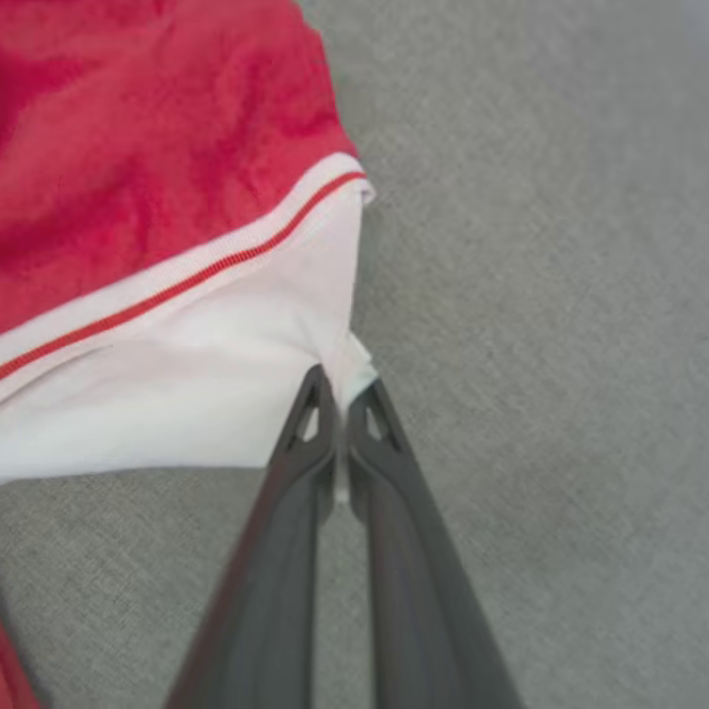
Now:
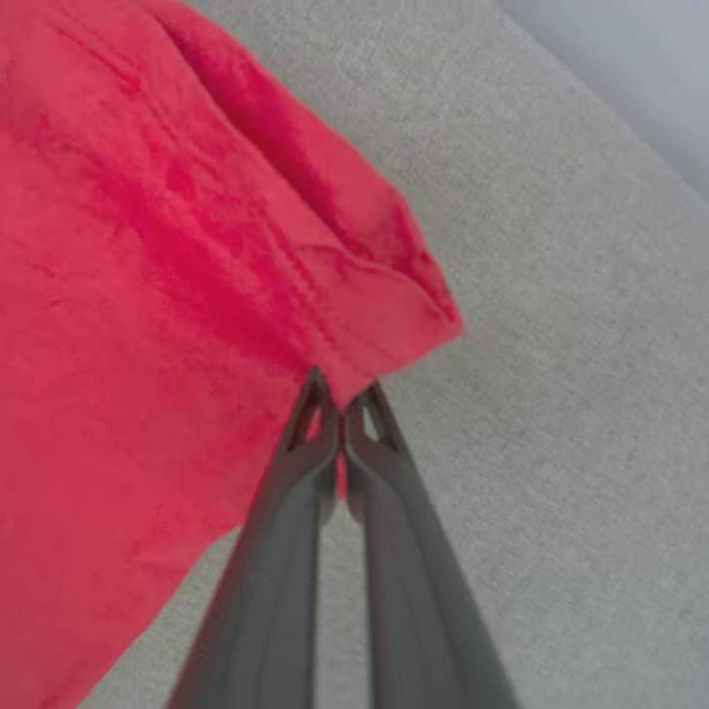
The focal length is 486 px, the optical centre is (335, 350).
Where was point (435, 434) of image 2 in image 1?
[610, 274]
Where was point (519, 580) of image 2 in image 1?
[676, 466]
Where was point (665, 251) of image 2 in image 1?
out of view
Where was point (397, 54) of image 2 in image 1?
out of view
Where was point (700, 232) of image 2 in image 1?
out of view
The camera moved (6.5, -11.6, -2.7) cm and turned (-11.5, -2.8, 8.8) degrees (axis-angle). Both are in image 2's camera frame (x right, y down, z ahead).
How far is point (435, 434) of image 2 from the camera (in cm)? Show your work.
Same point in image 1: (610, 274)
Lens distortion: small
Without the rotation = (610, 274) rotated by (11.5, 2.8, -8.8) degrees = (637, 117)
Parallax in y = 117 - 434 = -317 px
Pixels from centre = 117 - 350 = -233 px
Depth = (focal length · move down - pixels from centre · move ahead) / parallax = (486 · (-11.6) - (-233) · (-2.7)) / (-317) = (-5637.6 - 629.1) / (-317) = -6266.7 / (-317) = 19.8 cm
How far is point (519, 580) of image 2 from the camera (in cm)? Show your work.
Same point in image 1: (676, 466)
Lens distortion: small
Without the rotation = (676, 466) rotated by (11.5, 2.8, -8.8) degrees = (713, 313)
Parallax in y = 313 - 580 = -267 px
Pixels from centre = 313 - 350 = -37 px
Depth = (focal length · move down - pixels from centre · move ahead) / parallax = (486 · (-11.6) - (-37) · (-2.7)) / (-267) = (-5637.6 - 99.9) / (-267) = -5737.5 / (-267) = 21.5 cm
